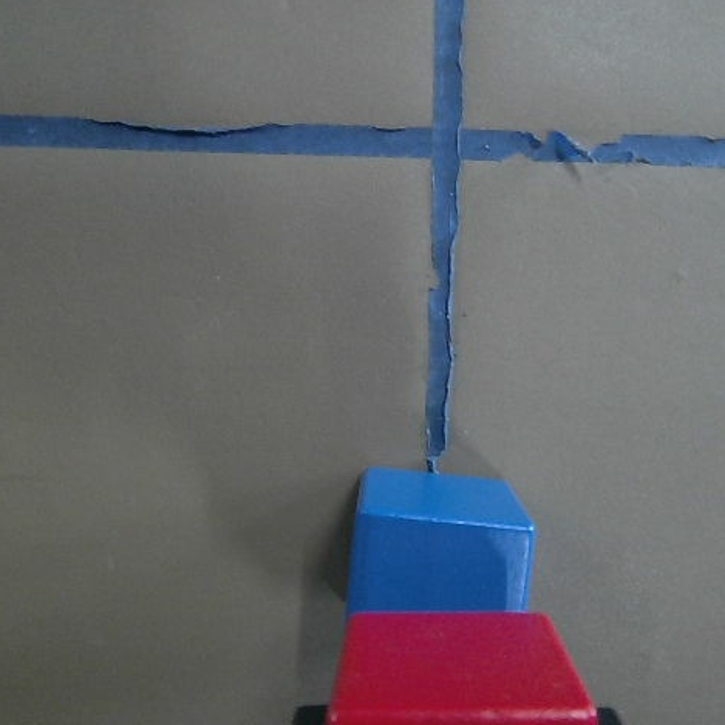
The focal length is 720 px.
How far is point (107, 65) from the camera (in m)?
0.234
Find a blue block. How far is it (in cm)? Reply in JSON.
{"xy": [444, 543], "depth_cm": 19.9}
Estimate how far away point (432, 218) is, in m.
0.241
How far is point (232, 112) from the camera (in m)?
0.236
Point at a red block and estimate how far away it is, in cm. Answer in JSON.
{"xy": [413, 667], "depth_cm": 14.6}
